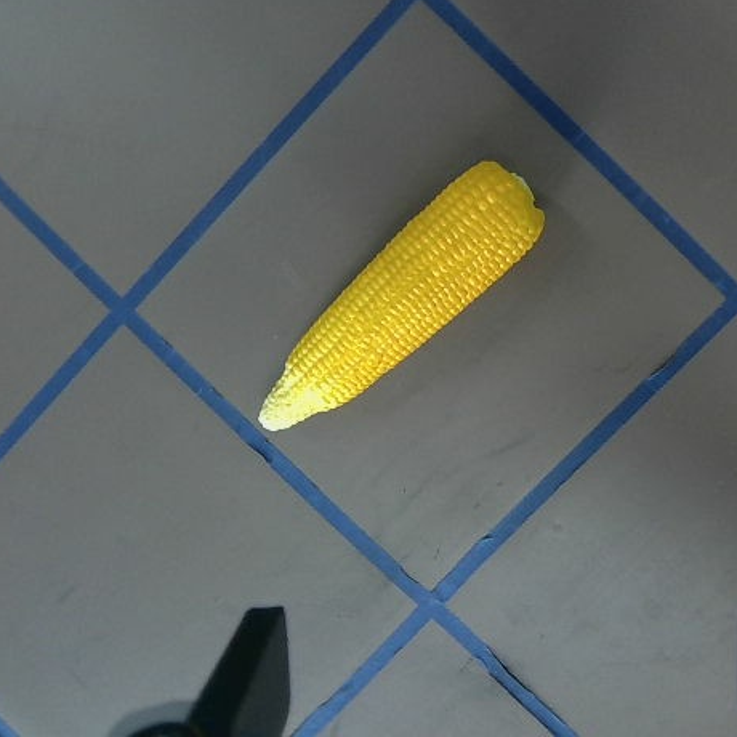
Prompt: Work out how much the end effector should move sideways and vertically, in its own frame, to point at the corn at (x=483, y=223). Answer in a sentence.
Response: The alignment correction needed for the corn at (x=483, y=223) in the gripper frame is 0.3cm right and 9.9cm up.

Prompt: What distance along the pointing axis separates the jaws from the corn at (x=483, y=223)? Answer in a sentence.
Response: Only counting the approach direction, the corn at (x=483, y=223) is forward of the fingertip plane by 20.5cm.

